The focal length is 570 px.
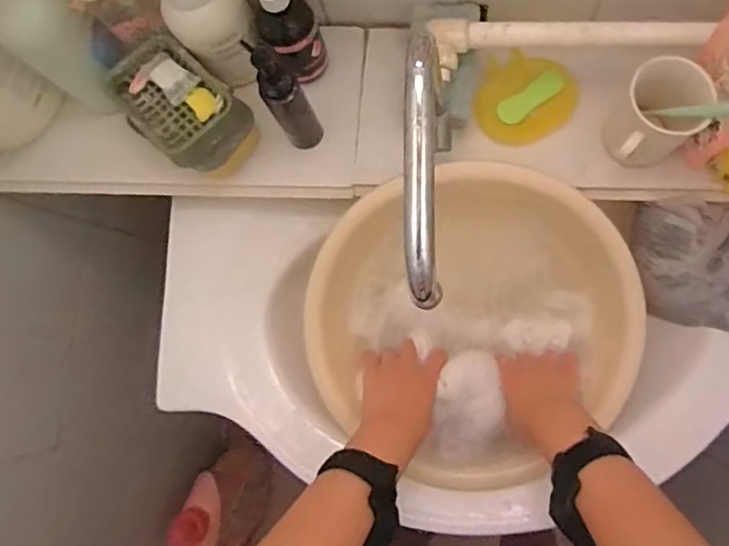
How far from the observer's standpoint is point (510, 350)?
611 millimetres

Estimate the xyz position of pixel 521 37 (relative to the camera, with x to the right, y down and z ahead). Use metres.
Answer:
(0.152, -0.228, 0.509)

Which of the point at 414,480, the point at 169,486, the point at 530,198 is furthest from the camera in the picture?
the point at 169,486

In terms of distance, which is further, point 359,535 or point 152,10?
point 152,10

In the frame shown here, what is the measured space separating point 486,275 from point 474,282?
16 mm

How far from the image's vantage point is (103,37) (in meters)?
0.55

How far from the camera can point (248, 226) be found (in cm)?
64.5

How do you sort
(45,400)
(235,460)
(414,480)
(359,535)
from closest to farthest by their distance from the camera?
(359,535) < (414,480) < (45,400) < (235,460)

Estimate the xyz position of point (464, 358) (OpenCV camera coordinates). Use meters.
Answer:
(0.107, 0.086, 0.592)

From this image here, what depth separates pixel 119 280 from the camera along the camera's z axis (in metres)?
0.92

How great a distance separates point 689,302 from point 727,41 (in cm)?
26.9

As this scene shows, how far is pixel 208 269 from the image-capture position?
2.110 ft

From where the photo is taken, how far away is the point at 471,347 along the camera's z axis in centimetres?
62.3

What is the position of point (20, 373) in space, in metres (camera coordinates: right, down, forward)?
(-0.404, 0.113, 0.768)

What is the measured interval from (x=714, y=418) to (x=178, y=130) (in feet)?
1.96

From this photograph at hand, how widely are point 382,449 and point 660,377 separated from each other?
307 mm

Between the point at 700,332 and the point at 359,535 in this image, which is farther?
the point at 700,332

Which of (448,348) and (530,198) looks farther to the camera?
(448,348)

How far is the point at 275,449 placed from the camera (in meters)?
0.61

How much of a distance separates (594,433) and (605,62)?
377 mm

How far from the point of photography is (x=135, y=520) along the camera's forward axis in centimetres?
99.1

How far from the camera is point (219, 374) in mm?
627

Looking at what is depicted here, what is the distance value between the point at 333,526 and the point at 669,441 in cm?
35.4
